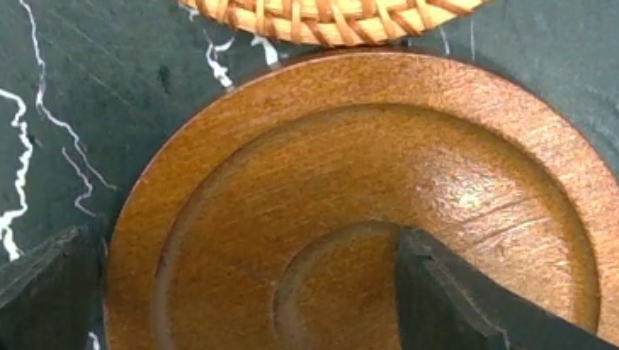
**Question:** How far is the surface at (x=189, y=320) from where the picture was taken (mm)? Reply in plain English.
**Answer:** The surface at (x=189, y=320) lies at roughly 155 mm from the camera.

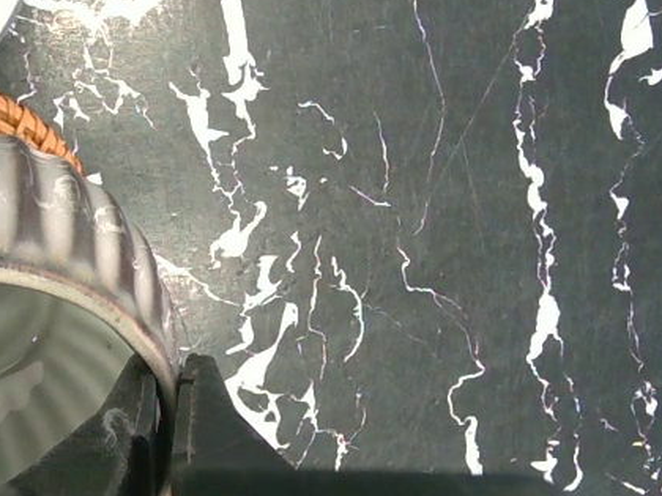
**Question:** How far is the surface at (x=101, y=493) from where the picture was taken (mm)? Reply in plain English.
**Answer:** The surface at (x=101, y=493) lies at roughly 70 mm from the camera.

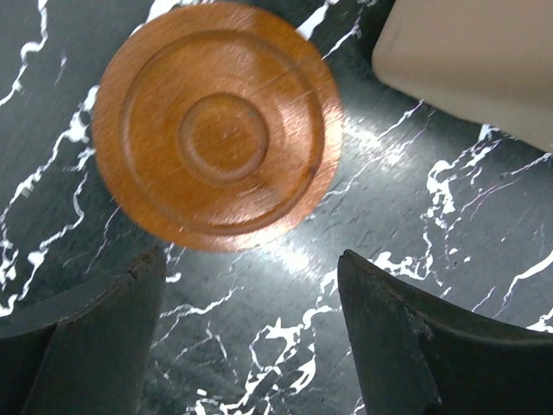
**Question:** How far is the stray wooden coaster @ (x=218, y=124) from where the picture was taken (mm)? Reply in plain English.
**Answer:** The stray wooden coaster @ (x=218, y=124) lies at roughly 167 mm from the camera.

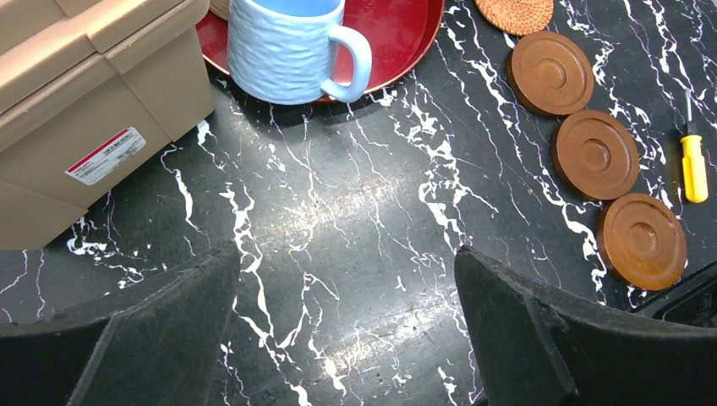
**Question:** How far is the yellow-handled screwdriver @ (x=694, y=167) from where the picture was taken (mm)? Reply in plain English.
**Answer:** The yellow-handled screwdriver @ (x=694, y=167) lies at roughly 436 mm from the camera.

